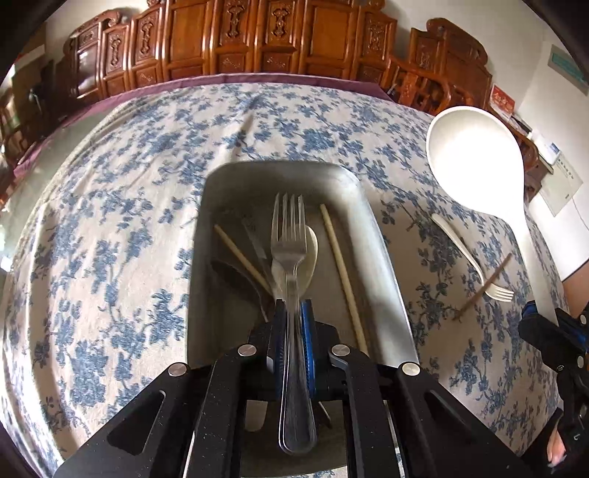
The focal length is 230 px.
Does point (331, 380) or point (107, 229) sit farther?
point (107, 229)

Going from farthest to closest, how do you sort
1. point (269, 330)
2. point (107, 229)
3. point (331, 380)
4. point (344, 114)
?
point (344, 114)
point (107, 229)
point (269, 330)
point (331, 380)

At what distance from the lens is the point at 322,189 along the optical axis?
0.656 feet

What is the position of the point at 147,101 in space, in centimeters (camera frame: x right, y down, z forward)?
(-34.9, -35.3, 36.5)

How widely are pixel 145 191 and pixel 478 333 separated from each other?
1.311 ft

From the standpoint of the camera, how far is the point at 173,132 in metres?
0.286

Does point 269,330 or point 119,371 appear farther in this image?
point 119,371

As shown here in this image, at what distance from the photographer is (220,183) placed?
16.7 centimetres

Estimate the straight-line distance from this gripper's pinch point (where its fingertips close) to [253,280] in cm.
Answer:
5.3

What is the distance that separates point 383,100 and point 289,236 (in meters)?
0.551

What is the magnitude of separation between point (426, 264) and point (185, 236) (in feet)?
0.785

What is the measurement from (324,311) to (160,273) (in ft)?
0.461

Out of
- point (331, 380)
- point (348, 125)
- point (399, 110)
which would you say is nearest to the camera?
point (331, 380)

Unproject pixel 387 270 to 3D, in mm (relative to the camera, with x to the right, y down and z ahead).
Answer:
(60, 13, 136)

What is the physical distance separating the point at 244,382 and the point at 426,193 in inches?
12.26

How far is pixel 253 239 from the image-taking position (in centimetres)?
19.3

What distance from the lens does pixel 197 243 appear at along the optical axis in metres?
0.133

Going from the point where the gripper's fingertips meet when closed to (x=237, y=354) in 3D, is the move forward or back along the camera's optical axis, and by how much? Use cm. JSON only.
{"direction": "back", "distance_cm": 5.4}

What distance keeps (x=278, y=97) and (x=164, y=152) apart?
0.863ft

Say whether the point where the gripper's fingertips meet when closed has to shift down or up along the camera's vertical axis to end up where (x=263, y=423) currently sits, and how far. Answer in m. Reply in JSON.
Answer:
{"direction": "down", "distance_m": 0.079}

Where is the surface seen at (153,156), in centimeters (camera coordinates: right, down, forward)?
(-19.5, -12.9, 25.0)

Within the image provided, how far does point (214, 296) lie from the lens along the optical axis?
159 millimetres

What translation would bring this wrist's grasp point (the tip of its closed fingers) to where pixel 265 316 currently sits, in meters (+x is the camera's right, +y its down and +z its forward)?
(-0.021, 0.014, 0.032)

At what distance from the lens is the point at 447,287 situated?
0.193m

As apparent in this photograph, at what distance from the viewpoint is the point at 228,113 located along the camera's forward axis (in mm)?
327

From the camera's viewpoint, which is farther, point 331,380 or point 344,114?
point 344,114

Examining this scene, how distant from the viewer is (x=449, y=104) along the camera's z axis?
0.510 m
